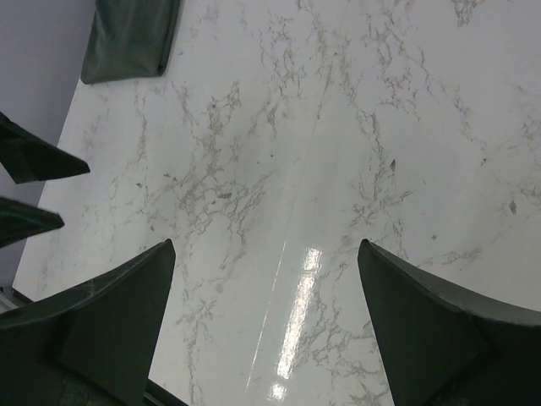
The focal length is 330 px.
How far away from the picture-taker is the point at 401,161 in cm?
39.3

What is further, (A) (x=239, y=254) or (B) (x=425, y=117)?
(A) (x=239, y=254)

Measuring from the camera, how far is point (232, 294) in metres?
0.460

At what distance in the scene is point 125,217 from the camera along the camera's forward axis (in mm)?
583

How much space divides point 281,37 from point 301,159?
0.202 meters

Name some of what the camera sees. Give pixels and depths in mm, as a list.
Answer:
- folded t-shirt [132, 38]: 639 mm

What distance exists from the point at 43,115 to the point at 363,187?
0.721 metres

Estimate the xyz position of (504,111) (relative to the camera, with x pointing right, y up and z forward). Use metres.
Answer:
(0.255, 0.100, 0.355)

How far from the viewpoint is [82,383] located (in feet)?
0.253

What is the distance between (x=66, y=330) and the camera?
71mm

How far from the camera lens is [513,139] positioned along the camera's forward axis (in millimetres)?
346

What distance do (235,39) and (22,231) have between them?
43.4cm

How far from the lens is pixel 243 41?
0.536 m

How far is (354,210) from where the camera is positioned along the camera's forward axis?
407 millimetres

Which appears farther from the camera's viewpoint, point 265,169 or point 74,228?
point 74,228

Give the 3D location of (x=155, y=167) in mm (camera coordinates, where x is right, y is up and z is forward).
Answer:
(-196, 64, 573)

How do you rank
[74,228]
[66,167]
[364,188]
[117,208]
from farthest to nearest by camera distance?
[74,228], [117,208], [364,188], [66,167]

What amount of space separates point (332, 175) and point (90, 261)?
0.468 m
